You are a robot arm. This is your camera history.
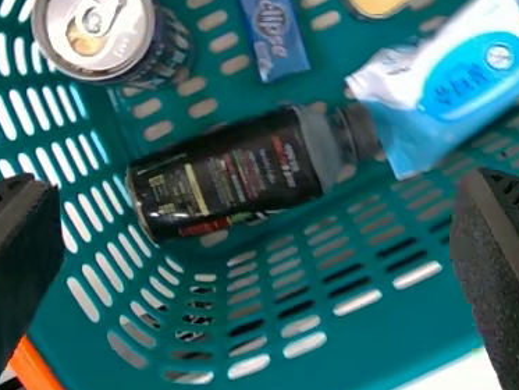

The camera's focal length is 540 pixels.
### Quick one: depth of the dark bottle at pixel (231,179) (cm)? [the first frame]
33.9 cm

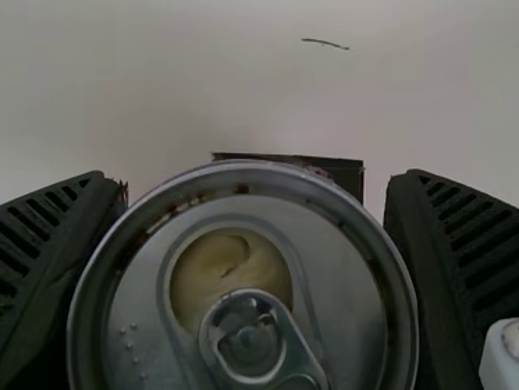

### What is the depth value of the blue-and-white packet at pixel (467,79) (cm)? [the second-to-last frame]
33.9 cm

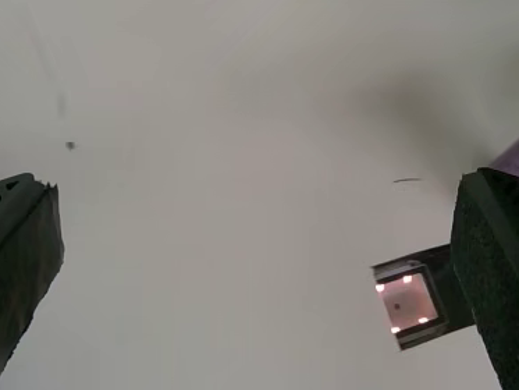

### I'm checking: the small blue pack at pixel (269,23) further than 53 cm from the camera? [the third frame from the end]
No

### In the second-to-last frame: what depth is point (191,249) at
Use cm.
9.8 cm

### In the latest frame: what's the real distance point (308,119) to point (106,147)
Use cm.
15.6 cm

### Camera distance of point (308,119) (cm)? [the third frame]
43.1 cm

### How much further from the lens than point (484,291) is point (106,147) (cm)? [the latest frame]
31.4 cm

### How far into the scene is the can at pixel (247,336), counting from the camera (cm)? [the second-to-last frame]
9.2 cm

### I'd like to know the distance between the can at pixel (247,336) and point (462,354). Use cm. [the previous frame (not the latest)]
3.4 cm

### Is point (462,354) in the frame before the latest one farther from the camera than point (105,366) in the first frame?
No

